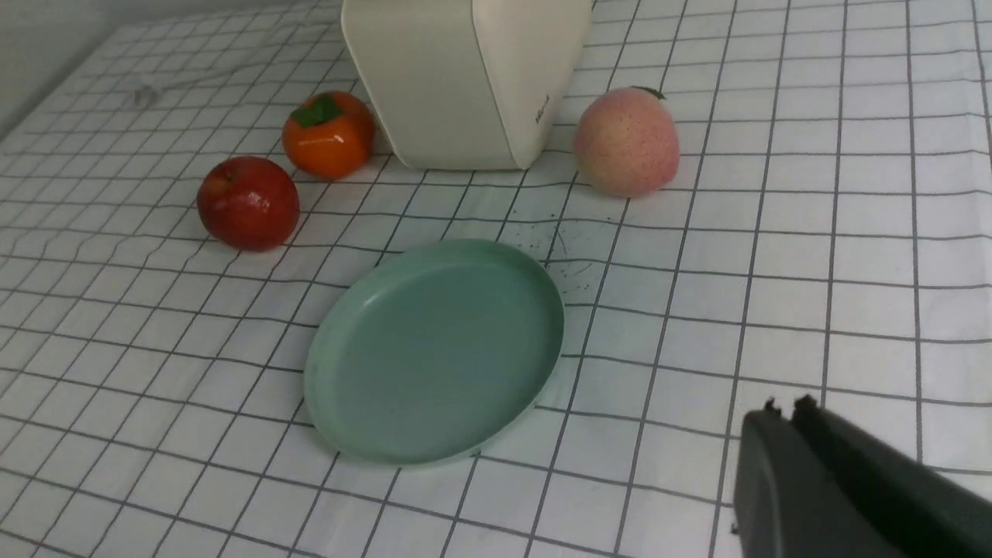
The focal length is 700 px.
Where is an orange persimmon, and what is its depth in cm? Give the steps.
Position in the image: (328, 130)
Edges: (307, 101), (353, 171)
Size in pixels = √((353 − 307)² + (171 − 101)²) = 84 px
Real size ≈ 7.8 cm
Distance = focal length × real size ÷ size in pixels = 700 × 7.8 ÷ 84 = 65.0 cm
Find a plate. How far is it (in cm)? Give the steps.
Position in the image: (435, 349)
Edges: (324, 438), (543, 267)
Size in pixels = √((543 − 324)² + (438 − 267)²) = 278 px
Real size ≈ 18.7 cm
Distance = focal length × real size ÷ size in pixels = 700 × 18.7 ÷ 278 = 47.1 cm
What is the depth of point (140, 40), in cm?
103.5
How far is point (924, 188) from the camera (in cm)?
46.7
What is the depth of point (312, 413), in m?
0.471
